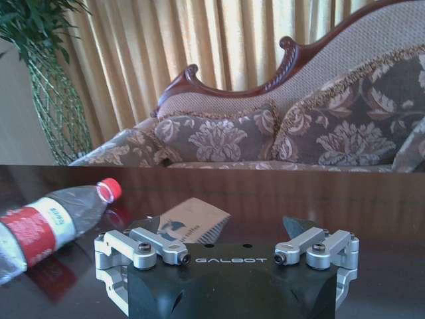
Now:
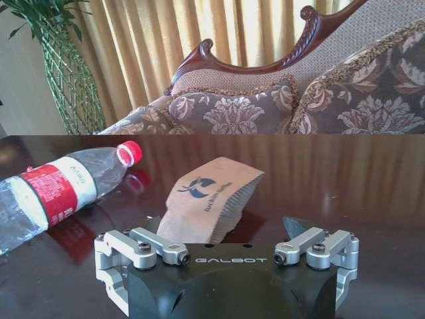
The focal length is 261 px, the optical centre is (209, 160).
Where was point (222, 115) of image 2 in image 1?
[206, 138]
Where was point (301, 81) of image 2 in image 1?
[282, 105]
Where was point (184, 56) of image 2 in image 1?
[171, 79]
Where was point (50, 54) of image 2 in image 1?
[37, 76]
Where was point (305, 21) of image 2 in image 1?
[284, 50]
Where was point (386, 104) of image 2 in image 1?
[360, 128]
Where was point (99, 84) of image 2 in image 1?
[86, 105]
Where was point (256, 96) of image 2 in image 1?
[239, 119]
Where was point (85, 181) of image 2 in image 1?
[64, 222]
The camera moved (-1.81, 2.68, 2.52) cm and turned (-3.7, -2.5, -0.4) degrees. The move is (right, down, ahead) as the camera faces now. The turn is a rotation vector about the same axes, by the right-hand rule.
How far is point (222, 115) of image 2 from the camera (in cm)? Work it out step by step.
Same point in image 1: (206, 138)
Lens distortion: small
Corrected for the turn = (206, 138) rotated by (3.7, 2.5, 0.4) degrees = (218, 121)
Shift in y = 121 - 115 = 6 px, too small to triangulate
Estimated depth ≈ 136.9 cm
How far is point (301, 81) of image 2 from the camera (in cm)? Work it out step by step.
Same point in image 1: (282, 105)
Lens distortion: small
Corrected for the turn = (282, 105) rotated by (3.7, 2.5, 0.4) degrees = (296, 87)
Shift in y = 87 - 81 = 6 px, too small to triangulate
Estimated depth ≈ 134.3 cm
